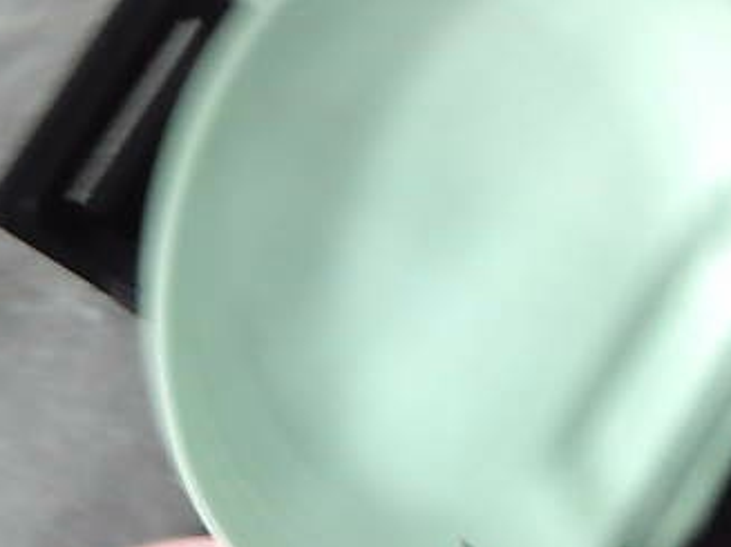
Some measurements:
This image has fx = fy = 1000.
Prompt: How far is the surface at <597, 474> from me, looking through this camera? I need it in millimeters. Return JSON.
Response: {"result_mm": 296}

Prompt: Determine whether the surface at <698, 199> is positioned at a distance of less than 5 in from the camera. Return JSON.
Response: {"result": false}

